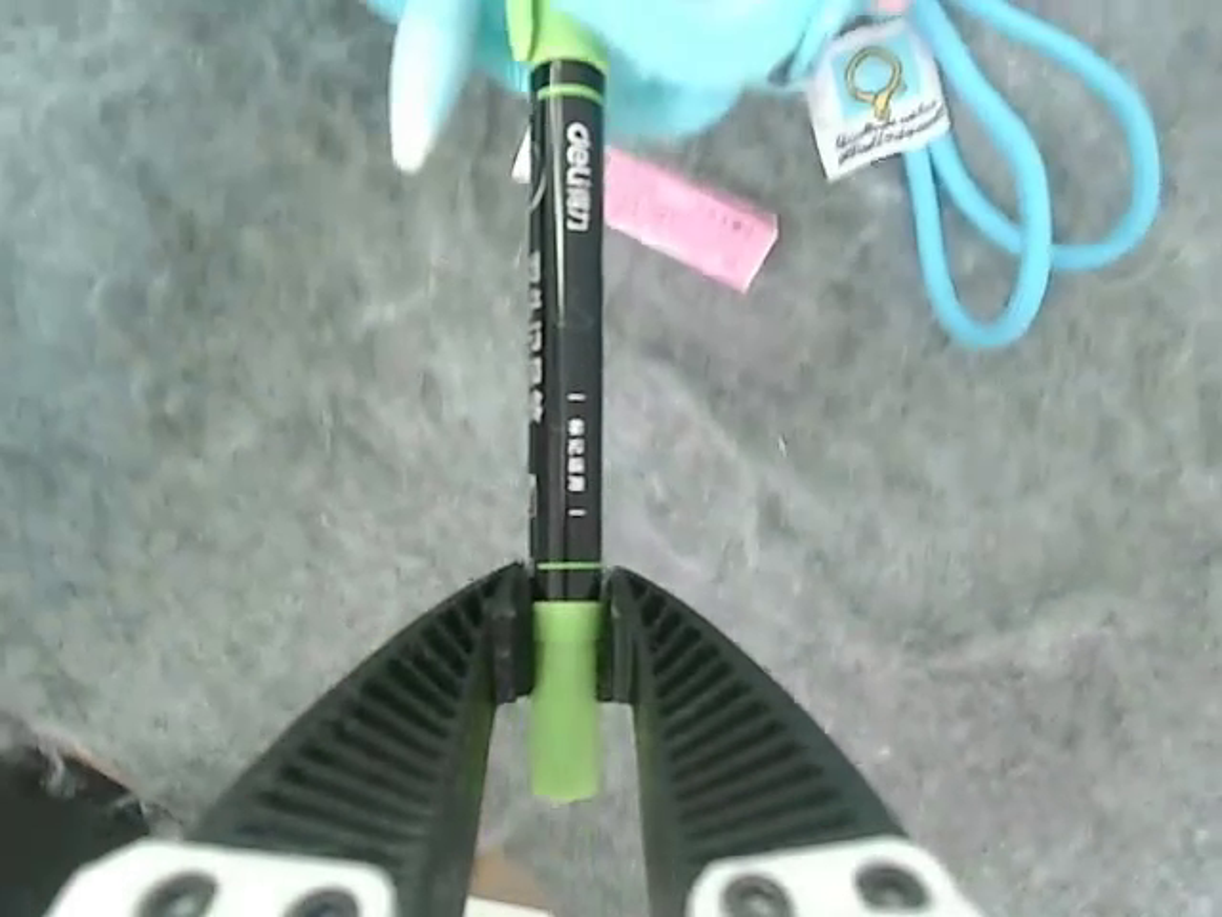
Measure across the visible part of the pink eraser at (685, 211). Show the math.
Real size ≈ 1.7 cm
Edge pixels: (666, 253), (698, 183)
Size in the image = √((698 - 666)² + (253 - 183)²) = 77 px
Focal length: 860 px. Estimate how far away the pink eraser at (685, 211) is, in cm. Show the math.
Distance = focal length · real size / size in the image = 860 · 1.7 / 77 = 19.0 cm
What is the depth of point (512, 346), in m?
0.217
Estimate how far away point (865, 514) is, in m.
0.232
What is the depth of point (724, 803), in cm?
8.8
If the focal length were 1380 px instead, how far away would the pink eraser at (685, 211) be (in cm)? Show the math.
Distance = focal length · real size / size in the image = 1380 · 1.7 / 77 = 30.5 cm
